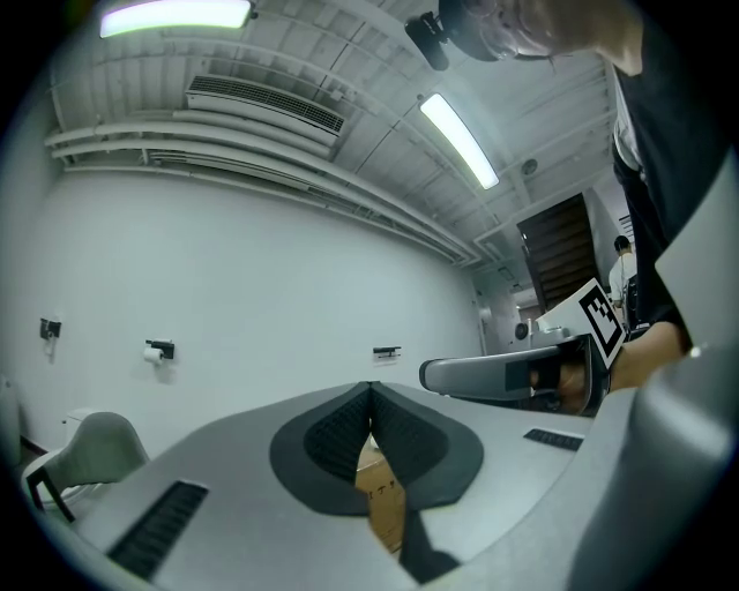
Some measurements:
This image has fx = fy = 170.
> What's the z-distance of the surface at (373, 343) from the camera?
roughly 63.9 in
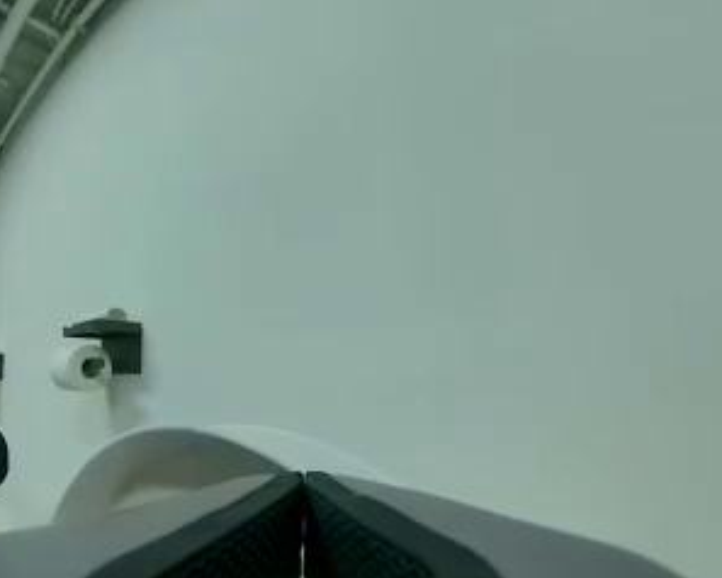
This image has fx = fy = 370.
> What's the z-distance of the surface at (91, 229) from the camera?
roughly 30.1 in
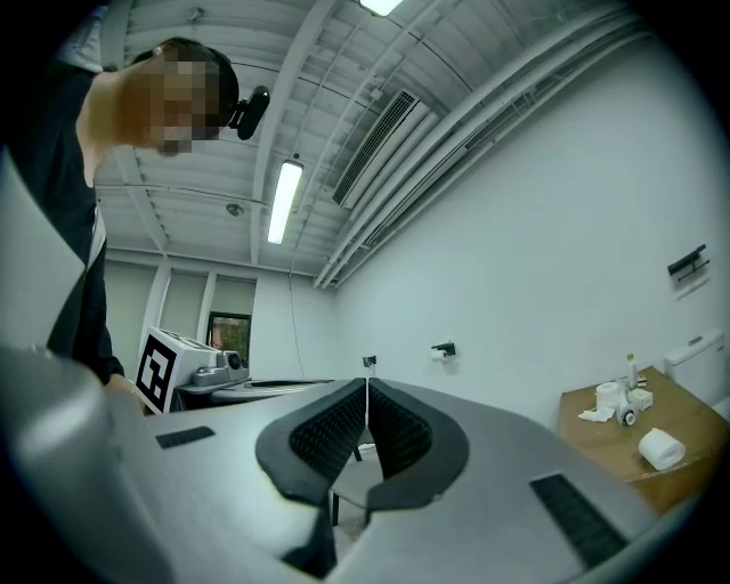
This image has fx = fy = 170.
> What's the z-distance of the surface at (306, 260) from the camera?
roughly 121.2 in
